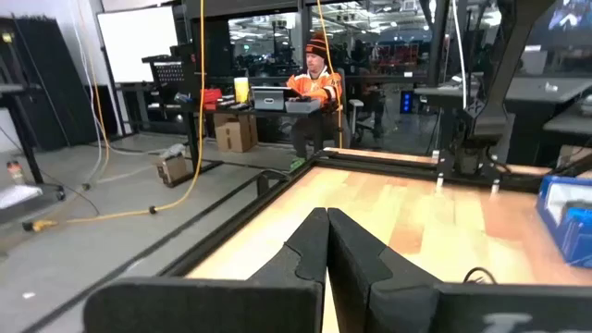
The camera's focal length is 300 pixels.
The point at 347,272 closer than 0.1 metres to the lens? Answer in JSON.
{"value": true}
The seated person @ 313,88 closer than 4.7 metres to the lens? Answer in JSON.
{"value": true}
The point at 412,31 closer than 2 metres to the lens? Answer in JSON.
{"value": false}
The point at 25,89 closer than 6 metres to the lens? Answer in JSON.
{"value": true}
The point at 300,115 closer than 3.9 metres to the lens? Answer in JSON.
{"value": true}
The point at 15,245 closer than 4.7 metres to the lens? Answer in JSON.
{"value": true}
